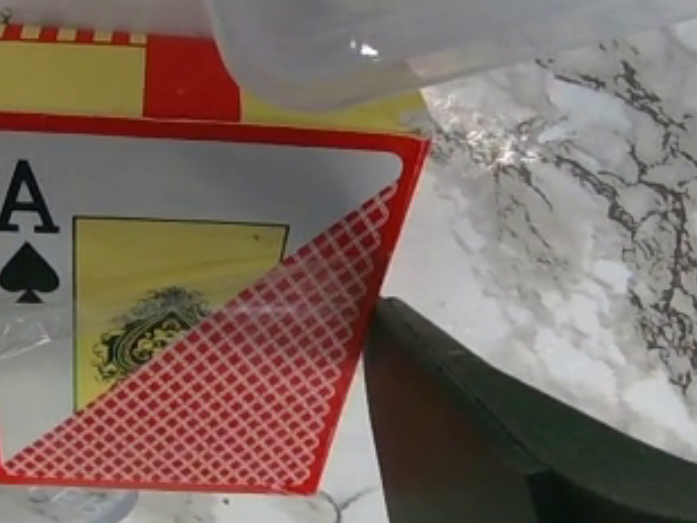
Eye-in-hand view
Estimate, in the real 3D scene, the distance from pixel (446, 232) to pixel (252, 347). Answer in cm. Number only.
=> 4.2
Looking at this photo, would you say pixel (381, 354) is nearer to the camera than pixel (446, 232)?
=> yes
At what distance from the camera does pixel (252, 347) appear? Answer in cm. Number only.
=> 14.6
